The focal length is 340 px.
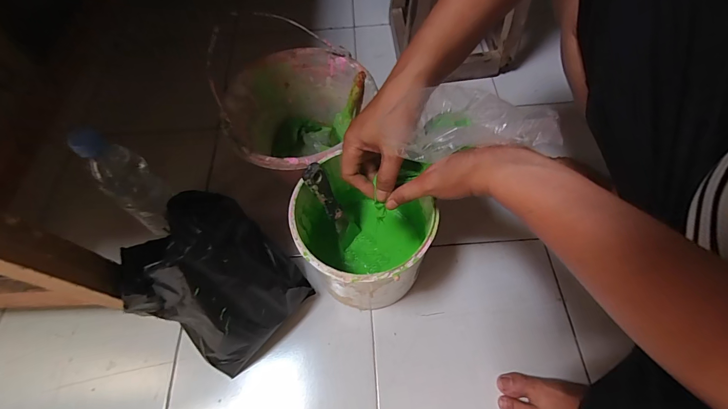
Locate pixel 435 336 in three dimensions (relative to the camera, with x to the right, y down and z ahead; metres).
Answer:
(0.108, 0.201, 0.517)

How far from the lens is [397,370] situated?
0.50 metres

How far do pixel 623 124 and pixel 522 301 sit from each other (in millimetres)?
297

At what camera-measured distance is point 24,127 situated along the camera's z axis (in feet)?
2.89

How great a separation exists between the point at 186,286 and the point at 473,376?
1.335ft

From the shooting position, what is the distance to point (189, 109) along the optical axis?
109.6 centimetres

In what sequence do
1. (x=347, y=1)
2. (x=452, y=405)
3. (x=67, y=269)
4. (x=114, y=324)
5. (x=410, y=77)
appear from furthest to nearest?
1. (x=347, y=1)
2. (x=114, y=324)
3. (x=452, y=405)
4. (x=67, y=269)
5. (x=410, y=77)

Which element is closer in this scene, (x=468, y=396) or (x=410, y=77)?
(x=410, y=77)

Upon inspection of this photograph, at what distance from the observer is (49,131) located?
3.016 ft

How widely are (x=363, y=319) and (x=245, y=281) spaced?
200 mm

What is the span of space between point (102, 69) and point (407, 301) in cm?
102.2

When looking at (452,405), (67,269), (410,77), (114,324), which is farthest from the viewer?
(114,324)

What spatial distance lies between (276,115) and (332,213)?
11.62 inches

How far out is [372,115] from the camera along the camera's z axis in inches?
13.15

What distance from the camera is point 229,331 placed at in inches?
16.84

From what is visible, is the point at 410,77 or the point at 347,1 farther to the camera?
the point at 347,1

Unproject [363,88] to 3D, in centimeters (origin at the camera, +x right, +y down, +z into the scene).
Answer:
(0.0, -19.0, 56.0)

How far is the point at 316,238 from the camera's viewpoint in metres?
0.60

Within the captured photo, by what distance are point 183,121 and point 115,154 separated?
2.394ft

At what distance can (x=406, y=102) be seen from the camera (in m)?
0.32

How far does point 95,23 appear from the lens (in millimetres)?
881

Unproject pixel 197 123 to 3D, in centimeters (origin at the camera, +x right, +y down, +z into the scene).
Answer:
(-55.5, -26.8, 113.3)

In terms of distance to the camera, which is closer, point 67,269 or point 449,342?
point 67,269
